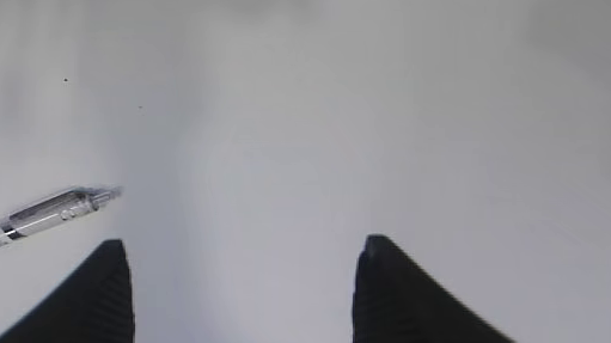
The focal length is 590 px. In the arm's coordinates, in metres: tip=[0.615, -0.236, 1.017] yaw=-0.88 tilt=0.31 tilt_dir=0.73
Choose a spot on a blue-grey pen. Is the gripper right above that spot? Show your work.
Blue-grey pen: at (77, 202)
Spot straight below the gripper: (237, 131)
Offset right in the picture ≈ -0.092 m
Offset up in the picture ≈ -0.039 m
Picture right, in the arm's axes = (cos(yaw), sin(yaw)) = (cos(-0.88), sin(-0.88)) = (0.637, -0.771)
Picture up, in the arm's axes = (-sin(yaw), cos(yaw)) = (0.771, 0.637)
Move = offset right × picture right + offset up × picture up = -0.092 × (0.637, -0.771) + (-0.039) × (0.771, 0.637) = (-0.089, 0.046) m
New position = tip + move = (0.615, -0.236) + (-0.089, 0.046) = (0.526, -0.190) m
Length of the move = √((-0.089)² + 0.046²) = 0.100 m
Lined up (within 0.02 m)? 0.100 ≥ 0.02, so no
